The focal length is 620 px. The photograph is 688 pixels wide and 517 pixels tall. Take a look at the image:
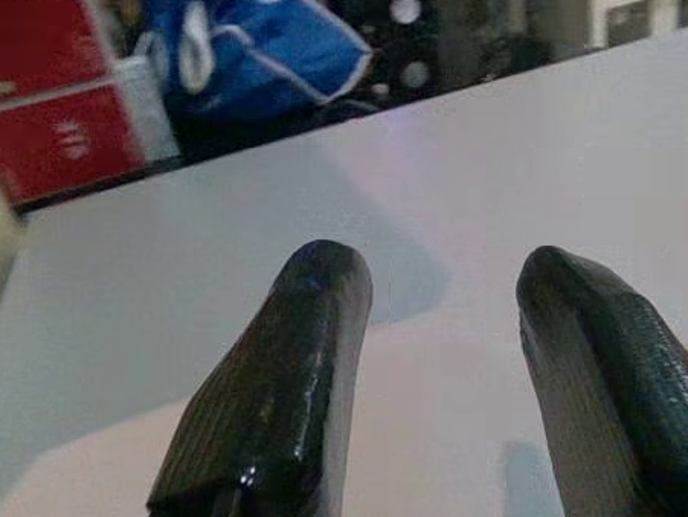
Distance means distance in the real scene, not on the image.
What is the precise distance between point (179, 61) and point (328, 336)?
71.8 centimetres

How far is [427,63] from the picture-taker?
1.025 meters

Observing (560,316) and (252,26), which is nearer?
(560,316)

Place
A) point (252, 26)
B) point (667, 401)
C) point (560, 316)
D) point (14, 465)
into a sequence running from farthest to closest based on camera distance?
point (252, 26), point (14, 465), point (560, 316), point (667, 401)

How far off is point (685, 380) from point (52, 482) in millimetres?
315

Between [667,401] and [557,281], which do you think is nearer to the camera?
[667,401]

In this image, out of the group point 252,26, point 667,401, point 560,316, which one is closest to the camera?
point 667,401

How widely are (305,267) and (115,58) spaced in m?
0.672

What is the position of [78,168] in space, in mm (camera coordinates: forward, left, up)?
(694, 287, 98)

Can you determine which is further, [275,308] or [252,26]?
[252,26]

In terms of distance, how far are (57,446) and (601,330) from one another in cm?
32.5

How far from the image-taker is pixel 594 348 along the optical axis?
0.069 m

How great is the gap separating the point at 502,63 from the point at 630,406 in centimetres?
89.8

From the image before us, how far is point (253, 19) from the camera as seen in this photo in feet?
2.491

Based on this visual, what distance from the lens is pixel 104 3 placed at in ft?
2.295

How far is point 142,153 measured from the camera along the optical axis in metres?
0.714

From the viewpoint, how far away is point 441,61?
1029 mm

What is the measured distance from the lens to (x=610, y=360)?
67 mm

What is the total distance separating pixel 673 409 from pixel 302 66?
77.2 centimetres

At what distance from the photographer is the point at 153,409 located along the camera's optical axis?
0.341 meters

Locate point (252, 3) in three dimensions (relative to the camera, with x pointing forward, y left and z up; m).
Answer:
(0.768, 0.114, 0.318)

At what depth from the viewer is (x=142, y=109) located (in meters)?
0.702

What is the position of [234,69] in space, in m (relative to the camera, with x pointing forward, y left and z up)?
(0.750, 0.132, 0.228)
